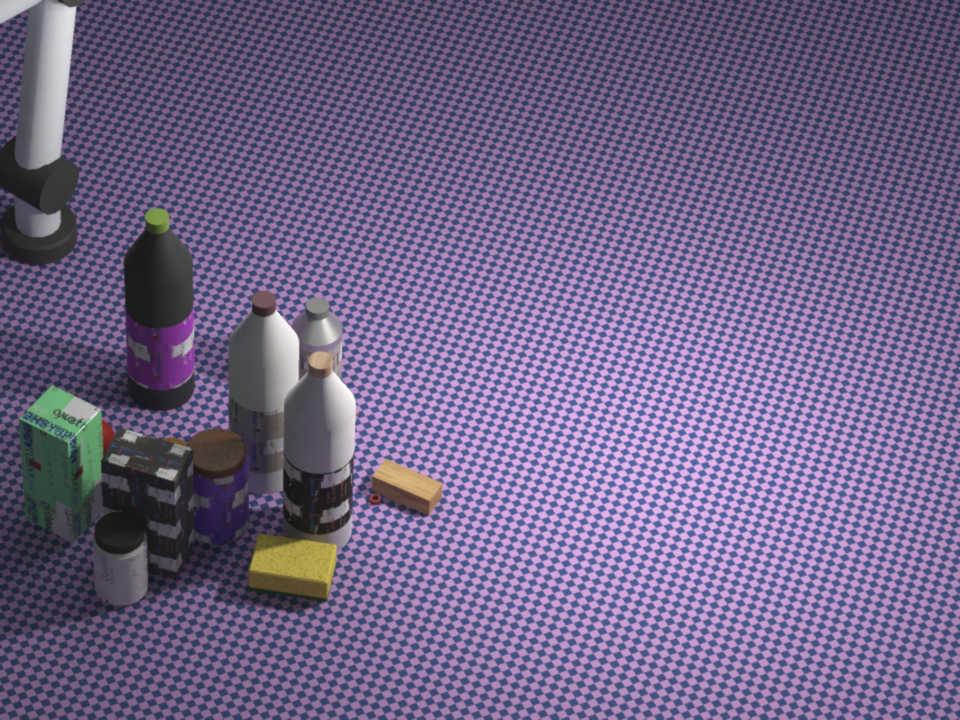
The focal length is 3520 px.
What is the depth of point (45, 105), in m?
4.633
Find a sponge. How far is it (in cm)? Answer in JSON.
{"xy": [292, 567], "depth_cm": 438.8}
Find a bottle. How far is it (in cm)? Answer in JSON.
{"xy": [319, 456], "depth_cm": 432.0}
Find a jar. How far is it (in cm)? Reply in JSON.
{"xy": [120, 558], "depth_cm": 431.1}
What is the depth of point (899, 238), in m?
4.909
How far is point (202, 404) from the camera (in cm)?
462.6
